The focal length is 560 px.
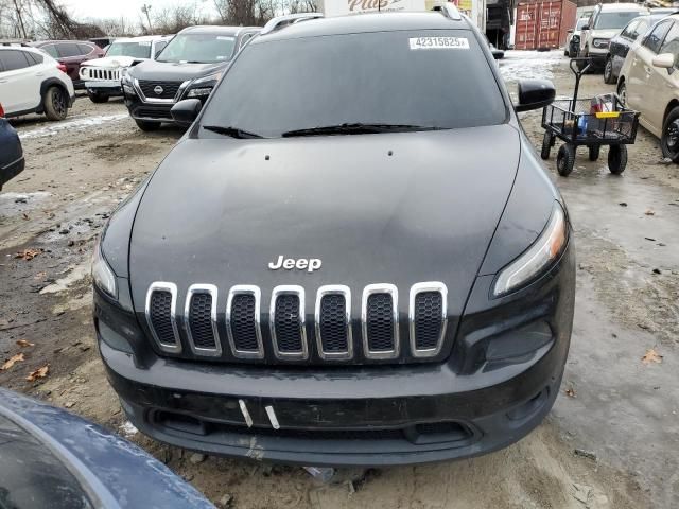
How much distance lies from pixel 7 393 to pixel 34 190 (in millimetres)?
6136

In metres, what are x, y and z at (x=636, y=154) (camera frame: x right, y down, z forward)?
(3.93, -1.33, 7.44)

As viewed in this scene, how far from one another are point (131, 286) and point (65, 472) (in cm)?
83

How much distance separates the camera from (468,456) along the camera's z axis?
185 centimetres

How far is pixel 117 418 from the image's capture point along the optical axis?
2.71m

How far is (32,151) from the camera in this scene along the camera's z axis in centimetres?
927

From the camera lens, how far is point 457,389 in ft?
5.75

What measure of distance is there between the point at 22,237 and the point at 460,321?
4.98 m

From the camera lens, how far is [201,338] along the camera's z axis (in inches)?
73.8

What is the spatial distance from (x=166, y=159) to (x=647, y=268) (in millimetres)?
3363

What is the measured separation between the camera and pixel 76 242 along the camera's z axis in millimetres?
5156

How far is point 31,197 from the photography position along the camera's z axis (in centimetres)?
670

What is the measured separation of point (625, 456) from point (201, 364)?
1.78m

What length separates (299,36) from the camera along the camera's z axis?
3500 millimetres

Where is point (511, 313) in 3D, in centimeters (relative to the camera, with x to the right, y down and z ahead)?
(57, 19, 184)

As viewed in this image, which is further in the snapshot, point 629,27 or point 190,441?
point 629,27

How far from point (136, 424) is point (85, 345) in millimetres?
1585

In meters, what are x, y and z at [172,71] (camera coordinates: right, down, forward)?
(-2.85, -3.12, 9.56)

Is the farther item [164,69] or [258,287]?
[164,69]

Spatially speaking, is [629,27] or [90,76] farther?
[90,76]

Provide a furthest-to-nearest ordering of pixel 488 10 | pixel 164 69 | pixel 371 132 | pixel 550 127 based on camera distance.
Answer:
pixel 488 10, pixel 164 69, pixel 550 127, pixel 371 132

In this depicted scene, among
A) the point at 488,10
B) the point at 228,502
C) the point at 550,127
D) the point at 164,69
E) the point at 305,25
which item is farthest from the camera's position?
the point at 488,10

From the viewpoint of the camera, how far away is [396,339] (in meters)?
1.77
